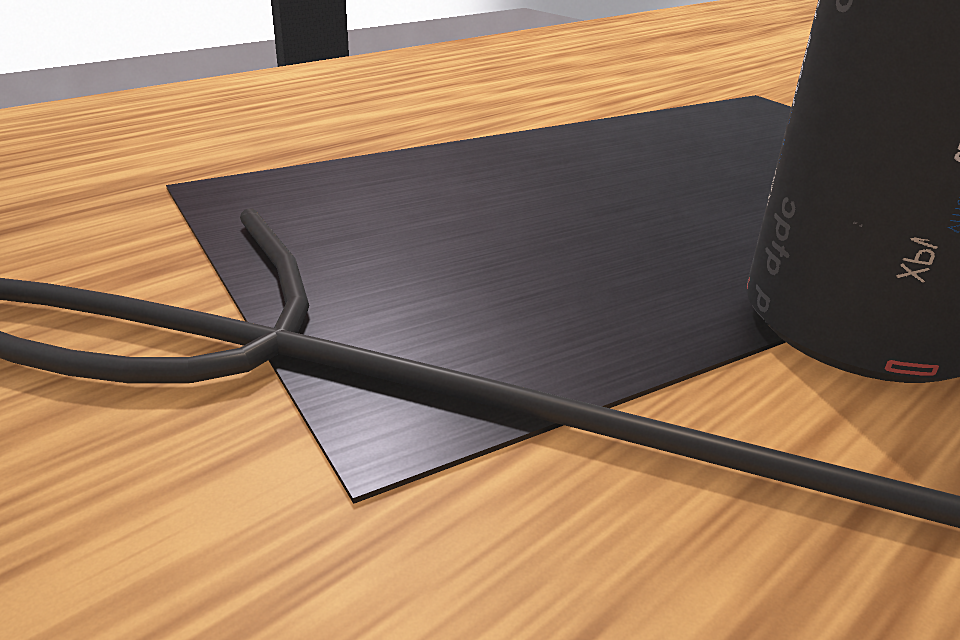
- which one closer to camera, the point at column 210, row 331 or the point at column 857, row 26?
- the point at column 857, row 26
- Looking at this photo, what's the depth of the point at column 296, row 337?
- 8.1 inches
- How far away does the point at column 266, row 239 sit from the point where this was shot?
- 10.2 inches
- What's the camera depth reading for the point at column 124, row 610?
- 5.6 inches
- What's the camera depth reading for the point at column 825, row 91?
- 7.5 inches
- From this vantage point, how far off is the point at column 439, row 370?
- 7.7 inches
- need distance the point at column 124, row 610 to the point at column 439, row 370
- 3.5 inches
